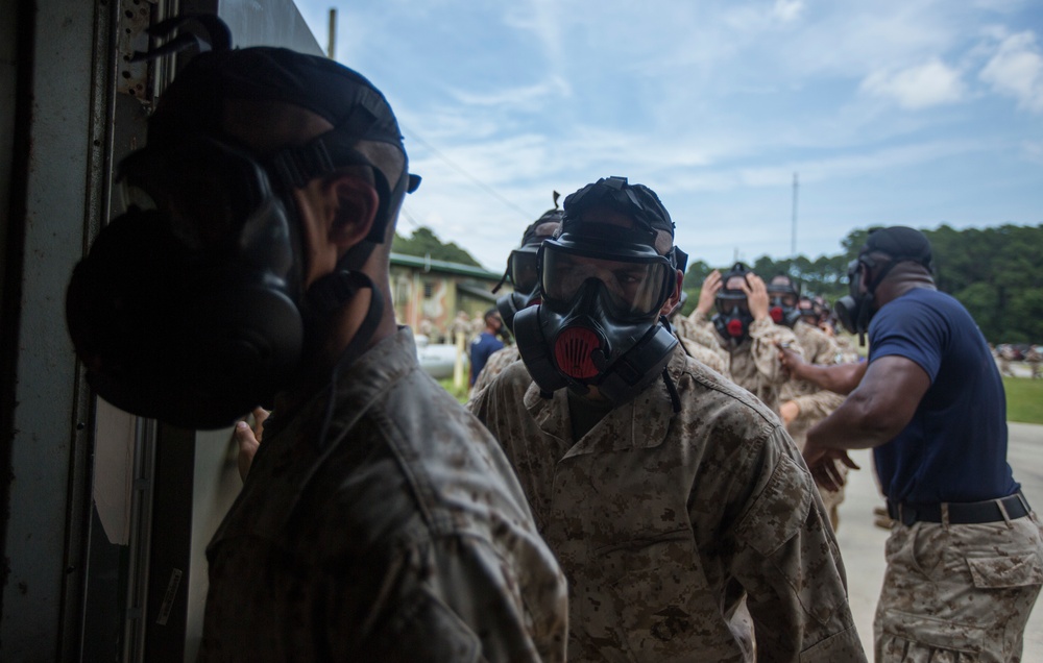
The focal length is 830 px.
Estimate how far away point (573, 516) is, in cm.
137.4
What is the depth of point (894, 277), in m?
2.141
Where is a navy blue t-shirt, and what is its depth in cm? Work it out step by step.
Pixel: (948, 404)
Endpoints: (923, 288), (959, 500)
Apparent size = √((959 − 923)² + (500 − 288)²) = 215 px
Actual size ≈ 49.1 cm
Distance from the camera = focal length × actual size / apparent size = 830 × 49.1 / 215 = 189.5 cm
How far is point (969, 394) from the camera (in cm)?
188.3
